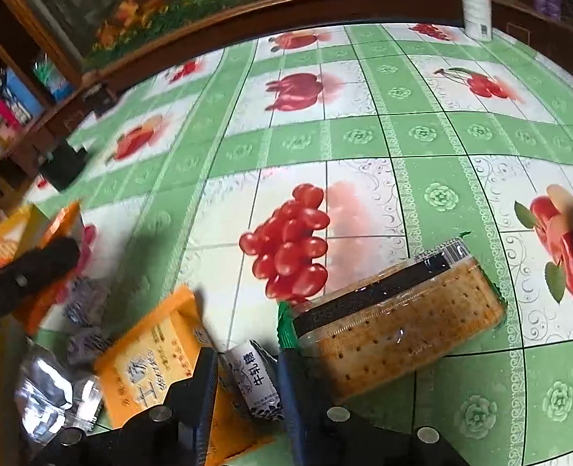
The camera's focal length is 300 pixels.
Q: distance from camera to pixel (x=191, y=221)? No need to be exact.
A: 21 centimetres
Q: Need to know if pixel (x=81, y=162) is further from the camera than pixel (x=280, y=44).
A: no
Q: In terms of distance to the camera, which is greater: pixel (x=145, y=373) or pixel (x=237, y=59)?
A: pixel (x=237, y=59)
Q: Between pixel (x=222, y=400) and pixel (x=81, y=162), what's the distance? No need to be exact.
A: 39 centimetres
